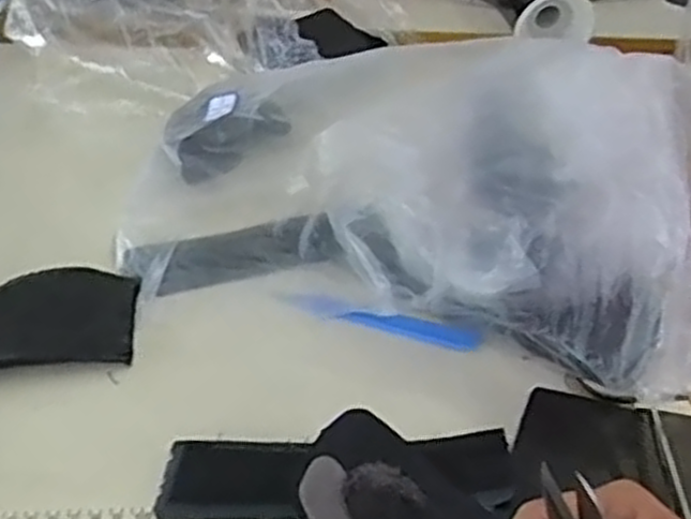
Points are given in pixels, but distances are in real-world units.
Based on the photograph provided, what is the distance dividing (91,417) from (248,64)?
328mm

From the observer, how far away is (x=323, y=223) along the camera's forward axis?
0.555 meters

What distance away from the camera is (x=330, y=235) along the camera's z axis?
55.2cm

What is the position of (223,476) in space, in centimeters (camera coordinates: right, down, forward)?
(-6.2, 11.0, 43.7)

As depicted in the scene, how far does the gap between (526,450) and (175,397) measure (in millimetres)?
193

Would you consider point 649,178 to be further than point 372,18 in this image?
No

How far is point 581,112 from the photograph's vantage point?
1.528 feet

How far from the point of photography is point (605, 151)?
457 millimetres

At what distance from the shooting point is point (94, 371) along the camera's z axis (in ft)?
1.576

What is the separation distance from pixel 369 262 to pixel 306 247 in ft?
0.195

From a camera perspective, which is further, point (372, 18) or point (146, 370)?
point (372, 18)

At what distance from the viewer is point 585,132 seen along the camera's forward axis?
0.465 meters

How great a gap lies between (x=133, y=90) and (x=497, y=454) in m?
0.407

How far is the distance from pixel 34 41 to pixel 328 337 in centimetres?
37.1

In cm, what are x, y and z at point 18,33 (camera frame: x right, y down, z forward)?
(-26.7, -18.5, 69.2)

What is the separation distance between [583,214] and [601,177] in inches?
0.88

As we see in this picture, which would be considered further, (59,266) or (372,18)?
(372,18)

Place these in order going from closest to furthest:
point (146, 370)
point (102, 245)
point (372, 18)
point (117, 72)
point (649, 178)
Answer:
point (649, 178) < point (146, 370) < point (102, 245) < point (117, 72) < point (372, 18)

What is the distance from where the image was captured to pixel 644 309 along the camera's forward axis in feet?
1.439

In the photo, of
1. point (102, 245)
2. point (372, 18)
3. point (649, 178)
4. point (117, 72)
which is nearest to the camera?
point (649, 178)

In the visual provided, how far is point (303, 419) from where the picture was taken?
18.26 inches

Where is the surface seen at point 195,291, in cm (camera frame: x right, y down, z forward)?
(-9.4, 2.0, 53.3)

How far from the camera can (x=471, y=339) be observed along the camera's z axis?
0.515m
